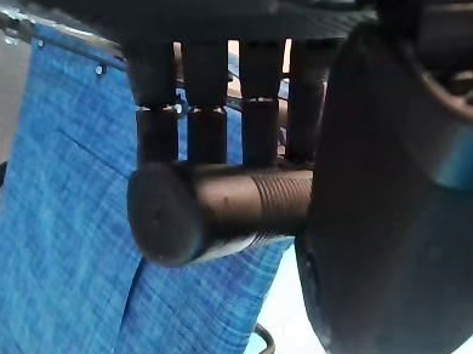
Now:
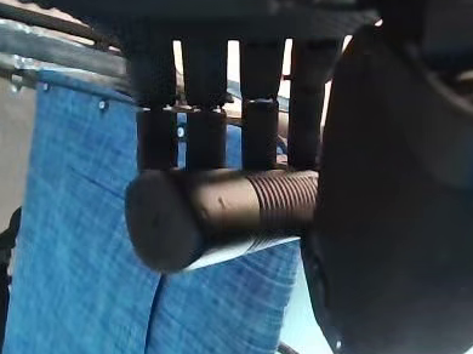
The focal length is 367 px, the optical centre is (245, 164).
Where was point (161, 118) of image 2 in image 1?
on the gripper
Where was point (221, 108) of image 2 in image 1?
on the gripper
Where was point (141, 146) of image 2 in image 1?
on the gripper
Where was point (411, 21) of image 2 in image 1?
on the gripper
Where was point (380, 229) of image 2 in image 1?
on the gripper
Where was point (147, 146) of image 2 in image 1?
on the gripper
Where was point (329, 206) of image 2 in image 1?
on the gripper
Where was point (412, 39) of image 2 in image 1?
on the gripper
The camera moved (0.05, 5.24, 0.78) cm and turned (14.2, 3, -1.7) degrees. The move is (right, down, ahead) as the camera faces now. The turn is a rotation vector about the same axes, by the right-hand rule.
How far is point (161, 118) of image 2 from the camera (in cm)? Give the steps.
In image 1: it moves with the camera, so can't triangulate
Estimated depth ≈ 11.6 cm
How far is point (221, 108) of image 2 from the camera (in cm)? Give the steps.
In image 1: it moves with the camera, so can't triangulate
Estimated depth ≈ 12.1 cm
